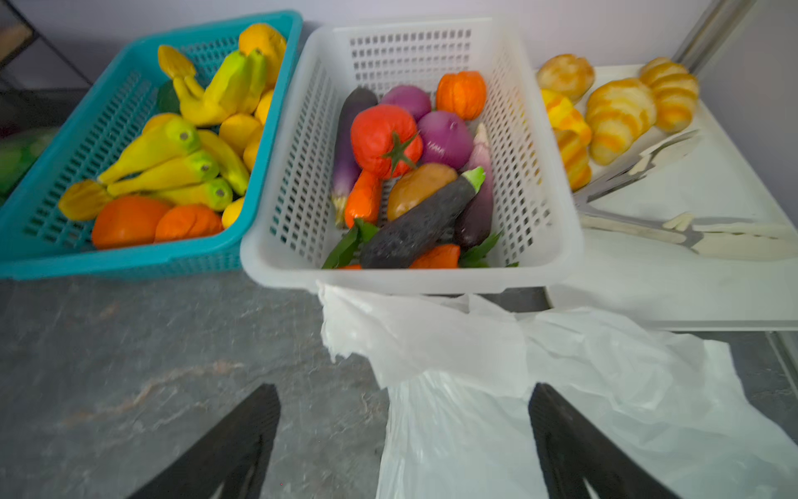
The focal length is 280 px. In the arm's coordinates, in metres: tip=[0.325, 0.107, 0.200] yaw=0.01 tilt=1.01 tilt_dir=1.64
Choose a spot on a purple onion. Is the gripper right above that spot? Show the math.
Purple onion: pixel (445, 138)
Where the gripper would land: (417, 412)
Gap right in the picture ≈ 0.045 m
Gap up in the picture ≈ 0.255 m
Picture right, in the arm's axes = (cos(yaw), sin(yaw)) = (cos(0.01), sin(0.01)) = (1.000, 0.010)
Picture up, in the arm's axes = (-sin(yaw), cos(yaw)) = (-0.010, 1.000)
Move = gap right · picture right + gap up · picture up = 0.045 · (1.000, 0.010) + 0.255 · (-0.010, 1.000) = (0.042, 0.255) m
New position = tip + move = (0.325, 0.107) + (0.042, 0.255) = (0.367, 0.362) m
Length of the move = √(0.042² + 0.255²) = 0.258 m
Lined up (within 0.02 m)? 0.258 ≥ 0.02, so no
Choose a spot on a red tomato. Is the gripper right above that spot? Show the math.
Red tomato: pixel (385, 138)
Where the gripper would land: (417, 412)
Gap right in the picture ≈ -0.021 m
Gap up in the picture ≈ 0.222 m
Picture right, in the arm's axes = (cos(yaw), sin(yaw)) = (cos(0.01), sin(0.01)) = (1.000, 0.010)
Picture up, in the arm's axes = (-sin(yaw), cos(yaw)) = (-0.010, 1.000)
Move = gap right · picture right + gap up · picture up = -0.021 · (1.000, 0.010) + 0.222 · (-0.010, 1.000) = (-0.023, 0.222) m
New position = tip + move = (0.325, 0.107) + (-0.023, 0.222) = (0.302, 0.329) m
Length of the move = √((-0.023)² + 0.222²) = 0.223 m
Lined up (within 0.02 m)? 0.223 ≥ 0.02, so no
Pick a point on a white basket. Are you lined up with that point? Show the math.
White basket: pixel (431, 281)
Where the gripper would land: (417, 412)
Gap right in the picture ≈ 0.017 m
Gap up in the picture ≈ 0.075 m
Picture right, in the arm's axes = (cos(yaw), sin(yaw)) = (cos(0.01), sin(0.01)) = (1.000, 0.010)
Picture up, in the arm's axes = (-sin(yaw), cos(yaw)) = (-0.010, 1.000)
Move = gap right · picture right + gap up · picture up = 0.017 · (1.000, 0.010) + 0.075 · (-0.010, 1.000) = (0.016, 0.075) m
New position = tip + move = (0.325, 0.107) + (0.016, 0.075) = (0.341, 0.182) m
Length of the move = √(0.016² + 0.075²) = 0.077 m
Lined up (within 0.02 m)? 0.077 ≥ 0.02, so no
